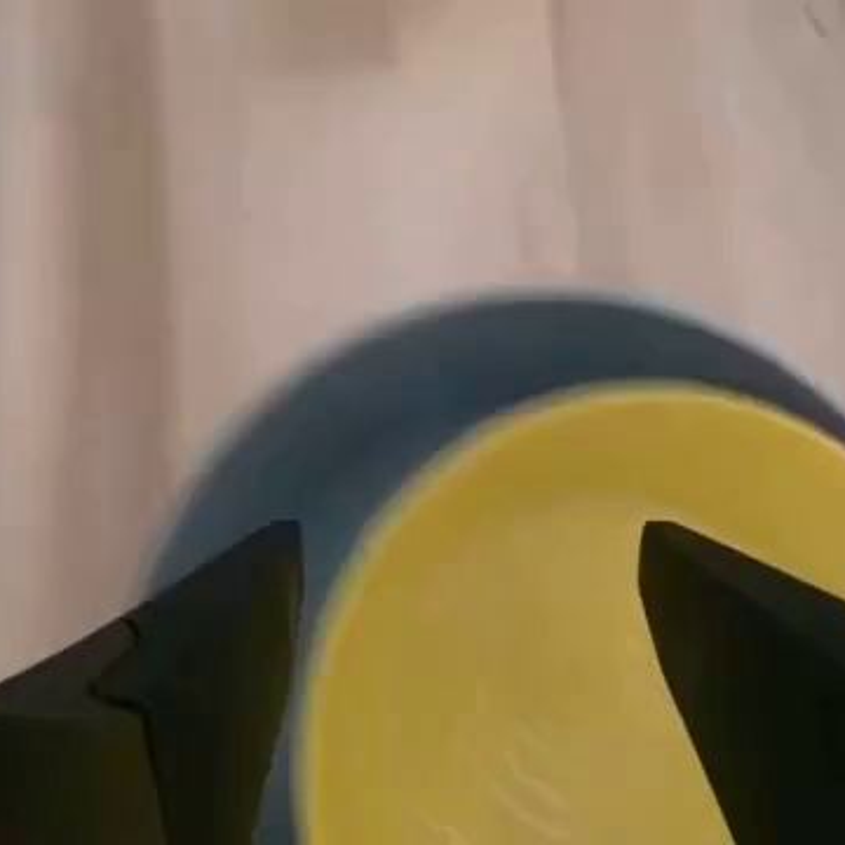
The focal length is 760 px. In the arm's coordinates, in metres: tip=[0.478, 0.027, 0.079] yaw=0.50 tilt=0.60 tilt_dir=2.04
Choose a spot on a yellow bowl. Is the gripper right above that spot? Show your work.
Yellow bowl: at (491, 728)
Spot straight below the gripper: (466, 571)
Error right in the picture ≈ 0.004 m
Error up in the picture ≈ -0.027 m
Picture right, in the arm's axes = (cos(yaw), sin(yaw)) = (cos(0.50), sin(0.50)) = (0.878, 0.479)
Picture up, in the arm's axes = (-sin(yaw), cos(yaw)) = (-0.479, 0.878)
Move = error right × picture right + error up × picture up = 0.004 × (0.878, 0.479) + (-0.027) × (-0.479, 0.878) = (0.016, -0.022) m
Target = tip + move = (0.478, 0.027) + (0.016, -0.022) = (0.494, 0.005) m
Distance to move = √(0.016² + (-0.022)²) = 0.027 m
Lined up (within 0.02 m)? 0.027 ≥ 0.02, so no
